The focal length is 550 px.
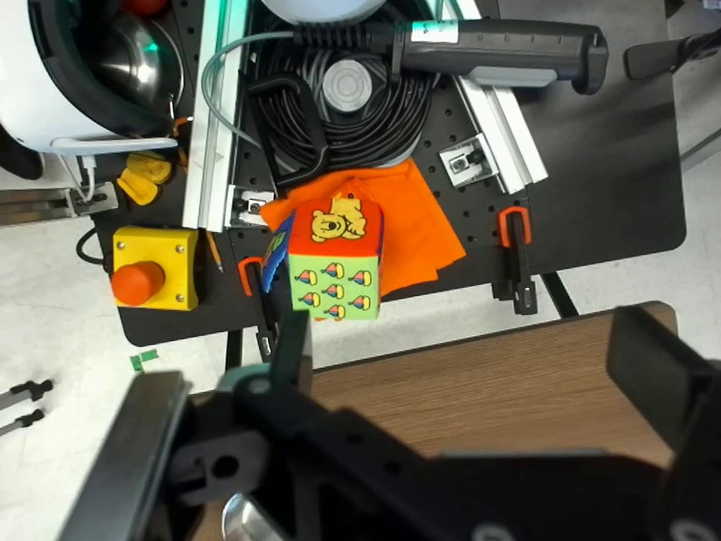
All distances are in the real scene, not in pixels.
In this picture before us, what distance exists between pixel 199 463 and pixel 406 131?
1.622ft

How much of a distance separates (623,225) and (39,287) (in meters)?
1.306

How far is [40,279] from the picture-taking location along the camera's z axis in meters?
1.342

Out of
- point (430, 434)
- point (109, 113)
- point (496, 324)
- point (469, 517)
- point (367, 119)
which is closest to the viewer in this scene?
point (469, 517)

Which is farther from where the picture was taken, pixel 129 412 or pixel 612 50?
pixel 612 50

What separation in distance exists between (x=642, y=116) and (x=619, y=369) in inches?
20.09

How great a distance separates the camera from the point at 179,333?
64.4 cm

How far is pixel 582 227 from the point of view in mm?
599

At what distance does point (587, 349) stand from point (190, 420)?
575 millimetres

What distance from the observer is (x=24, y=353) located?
54.18 inches

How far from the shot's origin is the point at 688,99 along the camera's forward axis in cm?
112.1

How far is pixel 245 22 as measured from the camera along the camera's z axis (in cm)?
53.8

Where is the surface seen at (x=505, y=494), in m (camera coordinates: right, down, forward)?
(0.021, 0.032, 0.078)

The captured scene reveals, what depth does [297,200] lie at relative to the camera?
0.589m

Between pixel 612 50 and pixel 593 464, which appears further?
pixel 612 50

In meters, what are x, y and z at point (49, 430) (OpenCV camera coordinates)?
(-0.795, 0.408, 1.414)

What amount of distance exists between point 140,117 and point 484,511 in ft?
1.685

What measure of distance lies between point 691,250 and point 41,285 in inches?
59.37

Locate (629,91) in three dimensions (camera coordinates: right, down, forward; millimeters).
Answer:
(280, -186, 571)

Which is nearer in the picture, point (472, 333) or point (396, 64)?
point (396, 64)

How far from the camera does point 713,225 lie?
119.3cm

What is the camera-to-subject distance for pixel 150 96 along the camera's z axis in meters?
0.550

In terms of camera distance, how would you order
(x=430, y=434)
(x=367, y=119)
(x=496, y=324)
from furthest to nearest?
1. (x=496, y=324)
2. (x=430, y=434)
3. (x=367, y=119)
